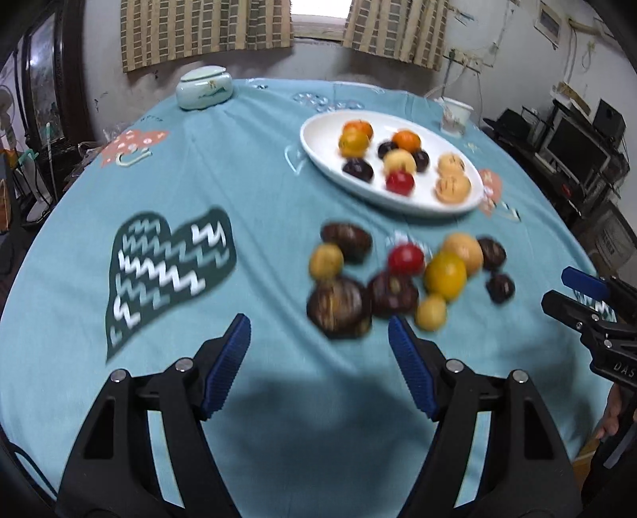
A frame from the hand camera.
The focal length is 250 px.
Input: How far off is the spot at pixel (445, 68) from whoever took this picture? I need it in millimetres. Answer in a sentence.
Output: Measured from the camera, the spot at pixel (445, 68) is 850 millimetres away.
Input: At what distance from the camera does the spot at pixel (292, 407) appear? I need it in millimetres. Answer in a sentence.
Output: The spot at pixel (292, 407) lies at roughly 129 millimetres from the camera.
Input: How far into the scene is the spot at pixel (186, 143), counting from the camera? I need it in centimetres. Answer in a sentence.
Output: Looking through the camera, the spot at pixel (186, 143) is about 31 centimetres away.
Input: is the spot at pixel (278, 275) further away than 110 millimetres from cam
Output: Yes
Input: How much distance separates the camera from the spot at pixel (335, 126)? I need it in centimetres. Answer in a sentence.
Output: The camera sees the spot at pixel (335, 126) at a depth of 34 centimetres.
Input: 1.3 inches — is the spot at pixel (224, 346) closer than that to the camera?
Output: No
